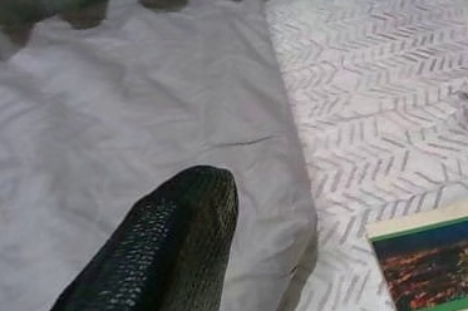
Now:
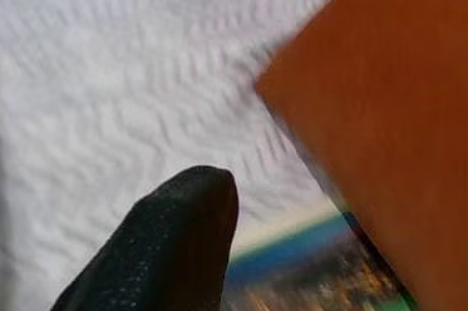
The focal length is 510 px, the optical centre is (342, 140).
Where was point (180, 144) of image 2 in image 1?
[419, 146]
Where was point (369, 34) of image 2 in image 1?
out of view
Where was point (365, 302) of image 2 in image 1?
out of view
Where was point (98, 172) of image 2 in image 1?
[363, 160]
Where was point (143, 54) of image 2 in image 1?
[389, 87]
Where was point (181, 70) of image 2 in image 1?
[417, 97]
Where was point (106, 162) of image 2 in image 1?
[368, 154]
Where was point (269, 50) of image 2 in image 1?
out of view
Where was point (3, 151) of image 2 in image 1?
[302, 145]
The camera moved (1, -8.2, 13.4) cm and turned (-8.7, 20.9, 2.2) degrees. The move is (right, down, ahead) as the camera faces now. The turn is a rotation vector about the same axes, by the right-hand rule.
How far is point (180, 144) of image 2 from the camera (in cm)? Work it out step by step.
Match in image 1: (419, 146)
Lens distortion: small
With the camera's turn undone = (419, 146) rotated by (8.7, -20.9, -2.2) degrees = (229, 67)
Disparity in y = 67 - 144 = -77 px
Pixels from centre = 67 - 140 = -73 px
Depth = (focal length * move down - pixels from centre * move ahead) / disparity = (510 * (-8.2) - (-73) * 13.4) / (-77) = (-4182 - (-978.2)) / (-77) = -3203.8 / (-77) = 41.6 cm
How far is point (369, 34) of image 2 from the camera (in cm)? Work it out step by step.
Match in image 1: out of view, so can't triangulate
Depth ≈ 36.9 cm
